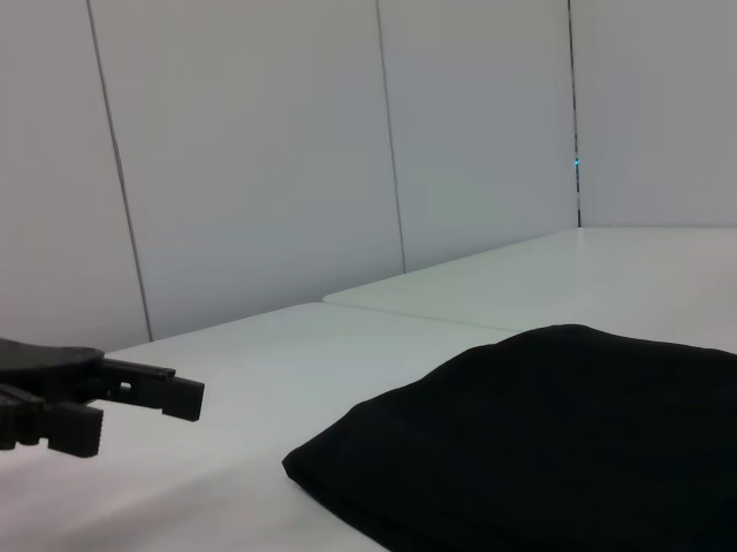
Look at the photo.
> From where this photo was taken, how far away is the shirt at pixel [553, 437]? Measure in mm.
about 404 millimeters
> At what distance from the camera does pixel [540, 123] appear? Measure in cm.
about 119.8 centimeters
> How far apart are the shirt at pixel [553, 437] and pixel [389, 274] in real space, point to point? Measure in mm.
about 656 millimeters
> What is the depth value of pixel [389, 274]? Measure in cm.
about 104.7 centimeters
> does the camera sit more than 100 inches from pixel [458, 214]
no
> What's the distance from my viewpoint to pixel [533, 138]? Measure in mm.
about 1193 millimeters
